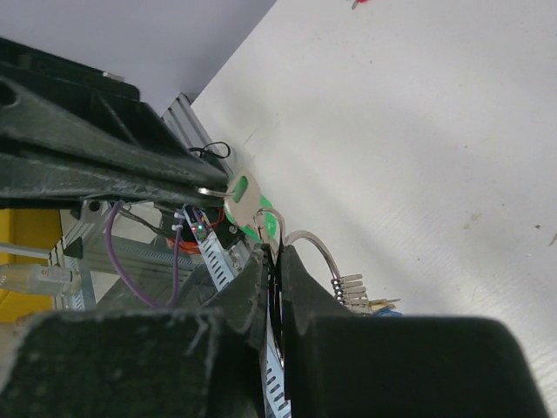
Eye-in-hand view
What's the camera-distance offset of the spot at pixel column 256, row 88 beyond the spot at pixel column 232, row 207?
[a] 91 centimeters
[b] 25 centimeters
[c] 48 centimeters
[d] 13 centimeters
c
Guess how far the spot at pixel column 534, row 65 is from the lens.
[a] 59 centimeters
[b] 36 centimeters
b
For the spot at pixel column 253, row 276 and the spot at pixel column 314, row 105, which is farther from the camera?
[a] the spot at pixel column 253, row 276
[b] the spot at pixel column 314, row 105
b
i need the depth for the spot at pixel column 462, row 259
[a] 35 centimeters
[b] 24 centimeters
a
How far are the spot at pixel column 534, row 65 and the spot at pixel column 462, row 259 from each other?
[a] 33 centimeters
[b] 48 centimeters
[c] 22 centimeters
c
